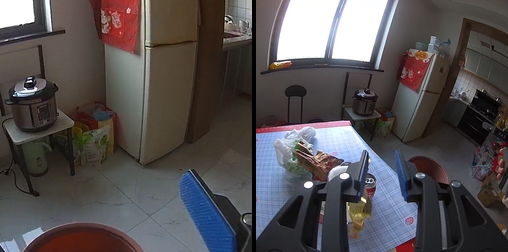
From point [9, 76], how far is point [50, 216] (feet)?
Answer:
3.1 ft
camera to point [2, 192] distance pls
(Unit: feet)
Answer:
4.5 ft
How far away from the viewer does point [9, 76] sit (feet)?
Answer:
4.4 ft
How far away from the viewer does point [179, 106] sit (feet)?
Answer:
5.4 ft
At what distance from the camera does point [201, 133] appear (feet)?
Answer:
6.5 ft
